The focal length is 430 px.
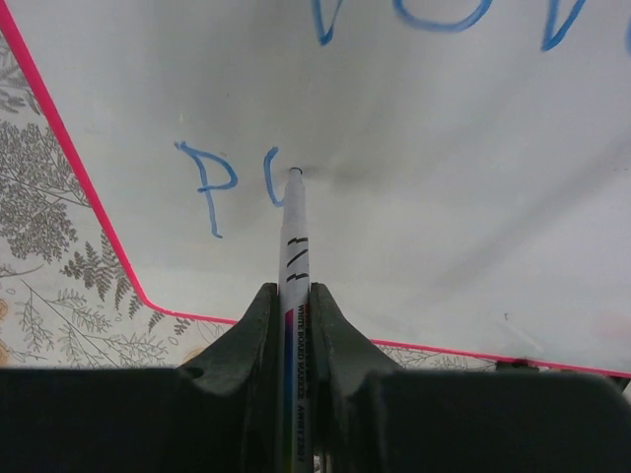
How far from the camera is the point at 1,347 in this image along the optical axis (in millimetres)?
328

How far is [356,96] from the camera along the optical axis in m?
0.141

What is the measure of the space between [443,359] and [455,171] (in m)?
0.220

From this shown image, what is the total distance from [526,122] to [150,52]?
4.92 inches

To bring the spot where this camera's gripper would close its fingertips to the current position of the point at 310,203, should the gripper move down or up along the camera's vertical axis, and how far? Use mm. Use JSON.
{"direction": "up", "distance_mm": 35}

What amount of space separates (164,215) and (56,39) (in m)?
0.091

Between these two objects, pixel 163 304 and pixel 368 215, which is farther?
pixel 163 304

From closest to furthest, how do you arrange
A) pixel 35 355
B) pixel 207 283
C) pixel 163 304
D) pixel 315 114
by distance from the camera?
pixel 315 114 < pixel 207 283 < pixel 163 304 < pixel 35 355

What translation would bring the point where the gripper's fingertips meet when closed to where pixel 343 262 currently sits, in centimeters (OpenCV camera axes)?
(2.2, -0.6, 8.0)

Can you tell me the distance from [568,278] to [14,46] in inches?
10.19

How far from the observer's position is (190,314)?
0.307m

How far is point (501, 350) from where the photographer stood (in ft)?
1.015

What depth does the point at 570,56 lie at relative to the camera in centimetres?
12.4

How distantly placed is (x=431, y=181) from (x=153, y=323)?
0.252m

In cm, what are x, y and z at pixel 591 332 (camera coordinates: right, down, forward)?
(17.4, 6.1, 27.4)

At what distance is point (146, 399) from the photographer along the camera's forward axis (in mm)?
32

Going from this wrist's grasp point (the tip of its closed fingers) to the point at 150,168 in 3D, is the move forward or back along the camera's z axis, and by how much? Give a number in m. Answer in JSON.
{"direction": "forward", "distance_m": 0.029}

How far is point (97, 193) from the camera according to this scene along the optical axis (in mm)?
196

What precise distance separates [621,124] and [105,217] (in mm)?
219

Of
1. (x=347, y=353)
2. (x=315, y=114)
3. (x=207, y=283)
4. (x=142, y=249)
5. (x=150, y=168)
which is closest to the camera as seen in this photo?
(x=347, y=353)

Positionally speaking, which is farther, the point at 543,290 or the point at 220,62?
the point at 543,290

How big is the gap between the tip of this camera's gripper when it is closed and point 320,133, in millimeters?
59

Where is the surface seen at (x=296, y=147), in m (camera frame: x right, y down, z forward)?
(-0.008, -0.034, 0.162)

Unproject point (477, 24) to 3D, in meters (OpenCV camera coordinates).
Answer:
(0.044, -0.058, 0.119)

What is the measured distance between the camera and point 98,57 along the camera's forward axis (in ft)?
0.446

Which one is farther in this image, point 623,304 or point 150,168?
point 623,304

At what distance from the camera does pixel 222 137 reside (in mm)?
161
